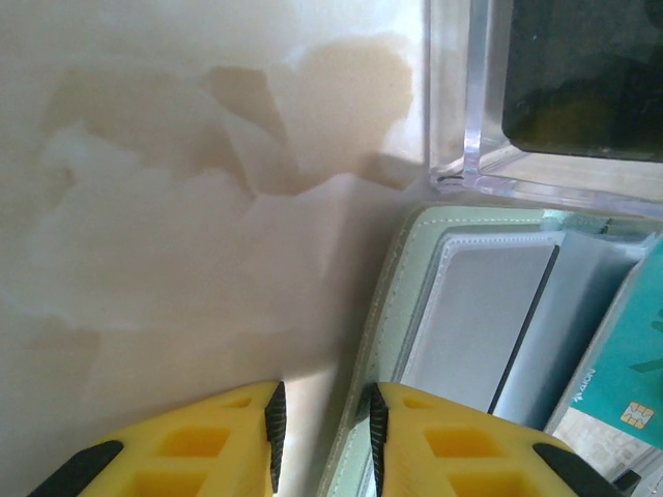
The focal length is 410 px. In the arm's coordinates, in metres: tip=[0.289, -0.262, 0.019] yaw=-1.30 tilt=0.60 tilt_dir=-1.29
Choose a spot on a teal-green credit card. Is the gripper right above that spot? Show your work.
Teal-green credit card: pixel (611, 384)
Going straight down, the gripper lands at: (314, 385)
Gap right in the picture ≈ 0.140 m
Gap up in the picture ≈ -0.057 m
Picture right, in the arm's axes = (cos(yaw), sin(yaw)) = (cos(-1.30), sin(-1.30)) = (0.267, -0.964)
Picture up, in the arm's axes = (-sin(yaw), cos(yaw)) = (0.964, 0.267)
Move = gap right · picture right + gap up · picture up = 0.140 · (0.267, -0.964) + (-0.057) · (0.964, 0.267) = (-0.018, -0.150) m
Goal = tip + move = (0.289, -0.262) + (-0.018, -0.150) = (0.271, -0.412) m
Length of the move = √((-0.018)² + (-0.150)²) = 0.151 m
Lined up (within 0.02 m)? 0.151 ≥ 0.02, so no
